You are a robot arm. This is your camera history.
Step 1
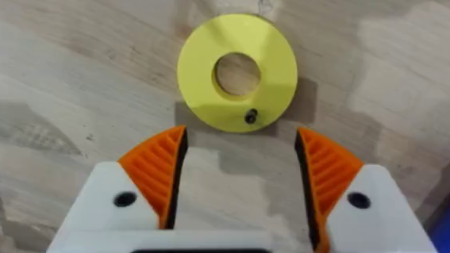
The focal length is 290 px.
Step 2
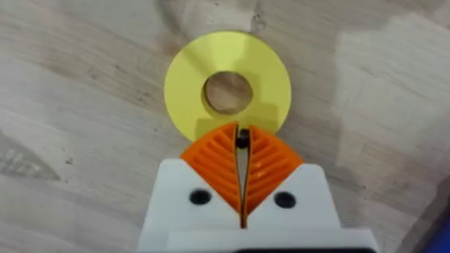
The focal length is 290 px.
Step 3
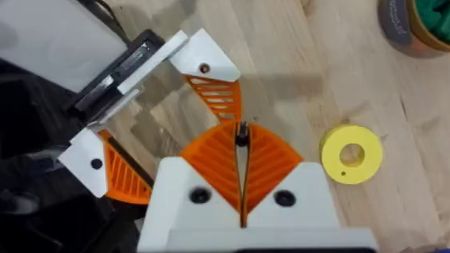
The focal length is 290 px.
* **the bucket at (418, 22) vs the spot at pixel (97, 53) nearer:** The spot at pixel (97, 53)
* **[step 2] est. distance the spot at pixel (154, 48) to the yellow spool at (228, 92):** 0.062 meters
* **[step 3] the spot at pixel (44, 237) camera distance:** 1.413 meters
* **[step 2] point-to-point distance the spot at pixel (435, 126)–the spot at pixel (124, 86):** 0.242 meters
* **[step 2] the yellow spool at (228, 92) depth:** 0.218 meters
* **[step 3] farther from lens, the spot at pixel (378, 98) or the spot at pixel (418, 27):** The spot at pixel (378, 98)
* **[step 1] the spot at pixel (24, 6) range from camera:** 0.229 meters
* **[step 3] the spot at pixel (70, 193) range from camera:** 1.377 meters
